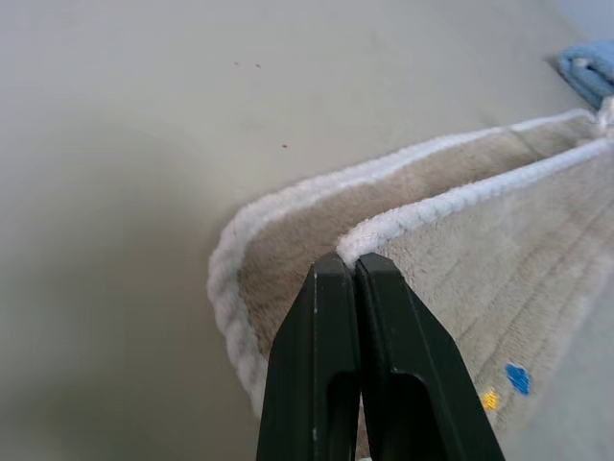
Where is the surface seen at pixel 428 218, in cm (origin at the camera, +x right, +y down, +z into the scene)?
(4.1, -0.5, 12.8)

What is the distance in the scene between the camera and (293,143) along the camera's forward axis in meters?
0.17

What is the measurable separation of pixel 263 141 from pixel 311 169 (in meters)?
0.02

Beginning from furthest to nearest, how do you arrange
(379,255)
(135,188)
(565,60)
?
(565,60)
(135,188)
(379,255)

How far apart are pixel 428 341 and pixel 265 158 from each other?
108 mm

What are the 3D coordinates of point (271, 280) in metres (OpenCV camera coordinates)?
(-0.011, 0.014, 0.110)

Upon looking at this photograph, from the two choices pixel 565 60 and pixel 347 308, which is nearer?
pixel 347 308

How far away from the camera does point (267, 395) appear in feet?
0.20

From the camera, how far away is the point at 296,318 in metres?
0.07

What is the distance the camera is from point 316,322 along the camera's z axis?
0.07 m

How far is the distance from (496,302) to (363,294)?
9.5 cm

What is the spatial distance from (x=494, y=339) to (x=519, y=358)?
1.6cm

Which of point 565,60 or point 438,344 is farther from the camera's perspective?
point 565,60

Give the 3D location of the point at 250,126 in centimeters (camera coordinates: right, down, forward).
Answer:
(-2.5, -4.6, 16.5)

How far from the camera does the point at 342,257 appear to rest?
90 millimetres

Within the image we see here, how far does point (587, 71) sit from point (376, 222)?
21.10 inches

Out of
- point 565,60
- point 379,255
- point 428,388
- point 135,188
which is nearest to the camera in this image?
point 428,388

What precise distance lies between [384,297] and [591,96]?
0.56 meters

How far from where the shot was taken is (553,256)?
18.1 cm

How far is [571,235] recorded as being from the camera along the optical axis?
0.20 metres

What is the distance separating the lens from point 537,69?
1.514ft

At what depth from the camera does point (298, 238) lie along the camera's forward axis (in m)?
0.12

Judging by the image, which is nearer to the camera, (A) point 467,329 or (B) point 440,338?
(B) point 440,338
